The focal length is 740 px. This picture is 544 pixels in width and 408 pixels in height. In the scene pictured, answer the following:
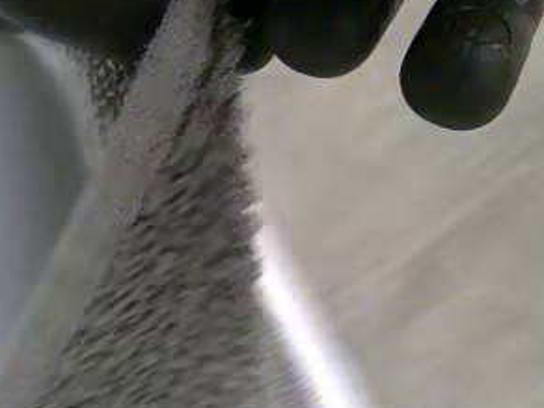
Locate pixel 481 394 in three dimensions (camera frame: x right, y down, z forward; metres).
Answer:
(0.163, 0.147, 0.600)

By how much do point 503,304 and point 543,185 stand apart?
99mm

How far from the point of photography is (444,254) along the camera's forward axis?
24.75 inches

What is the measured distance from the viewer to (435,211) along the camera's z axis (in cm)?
63.7

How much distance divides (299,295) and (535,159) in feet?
0.79

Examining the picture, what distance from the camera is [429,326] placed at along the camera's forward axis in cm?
62.9

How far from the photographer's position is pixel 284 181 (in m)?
0.72

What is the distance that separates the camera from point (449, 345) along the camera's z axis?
0.62 meters

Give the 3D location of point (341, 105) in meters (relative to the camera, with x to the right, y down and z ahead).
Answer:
(0.065, -0.094, 0.695)

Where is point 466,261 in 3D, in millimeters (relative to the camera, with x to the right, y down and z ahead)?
(158, 46, 619)

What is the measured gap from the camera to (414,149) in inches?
25.71

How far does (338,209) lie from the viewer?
26.96 inches

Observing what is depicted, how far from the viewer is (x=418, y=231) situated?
2.109 feet

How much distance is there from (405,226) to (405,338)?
3.69 inches

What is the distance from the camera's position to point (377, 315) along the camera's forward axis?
65.3 cm
